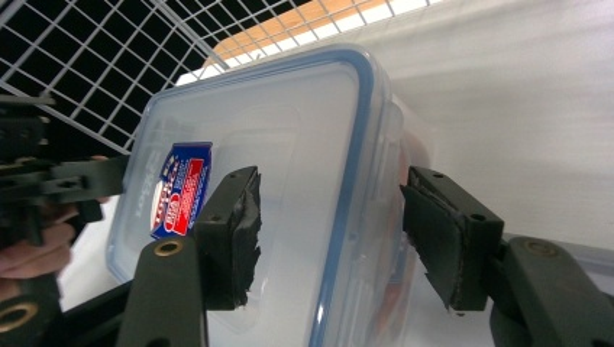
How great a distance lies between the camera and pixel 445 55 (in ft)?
0.593

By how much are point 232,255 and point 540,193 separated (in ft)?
0.380

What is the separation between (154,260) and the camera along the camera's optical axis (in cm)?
6.1

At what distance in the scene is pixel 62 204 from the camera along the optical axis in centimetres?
21.6

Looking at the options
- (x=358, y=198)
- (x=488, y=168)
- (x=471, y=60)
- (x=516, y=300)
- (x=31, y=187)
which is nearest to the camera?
(x=516, y=300)

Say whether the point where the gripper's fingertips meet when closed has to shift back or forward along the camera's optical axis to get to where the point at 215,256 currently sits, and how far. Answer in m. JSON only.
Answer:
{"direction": "back", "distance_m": 0.041}

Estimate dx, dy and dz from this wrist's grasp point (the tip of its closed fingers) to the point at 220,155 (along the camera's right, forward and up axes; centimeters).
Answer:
(-5.1, 4.2, 1.5)

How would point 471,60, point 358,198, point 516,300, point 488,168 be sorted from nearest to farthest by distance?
point 516,300, point 358,198, point 488,168, point 471,60

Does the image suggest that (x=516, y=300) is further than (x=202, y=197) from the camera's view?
No

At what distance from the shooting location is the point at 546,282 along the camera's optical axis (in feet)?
0.176

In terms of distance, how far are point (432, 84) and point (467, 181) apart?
66mm

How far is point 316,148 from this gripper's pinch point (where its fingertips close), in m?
0.017

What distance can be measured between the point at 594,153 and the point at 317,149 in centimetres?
10.1

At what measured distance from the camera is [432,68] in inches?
7.17

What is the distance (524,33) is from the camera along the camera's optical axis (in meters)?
0.155

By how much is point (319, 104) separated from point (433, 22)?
0.129 metres

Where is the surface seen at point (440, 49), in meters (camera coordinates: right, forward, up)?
(0.079, 0.185, 0.073)

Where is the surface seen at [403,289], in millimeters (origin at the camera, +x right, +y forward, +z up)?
(45, 145, -54)

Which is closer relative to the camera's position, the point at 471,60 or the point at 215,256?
the point at 215,256

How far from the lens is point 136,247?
180mm

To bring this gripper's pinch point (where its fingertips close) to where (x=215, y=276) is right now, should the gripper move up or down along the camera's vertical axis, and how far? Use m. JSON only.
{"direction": "down", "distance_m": 0.017}

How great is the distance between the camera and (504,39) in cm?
16.1

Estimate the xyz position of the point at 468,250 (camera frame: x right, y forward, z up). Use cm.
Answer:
(3.5, 6.8, -1.7)

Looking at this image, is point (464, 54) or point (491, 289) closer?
point (491, 289)

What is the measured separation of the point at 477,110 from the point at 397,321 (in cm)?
10.6

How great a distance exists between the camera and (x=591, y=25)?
0.136 meters

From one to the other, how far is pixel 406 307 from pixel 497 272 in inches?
3.45
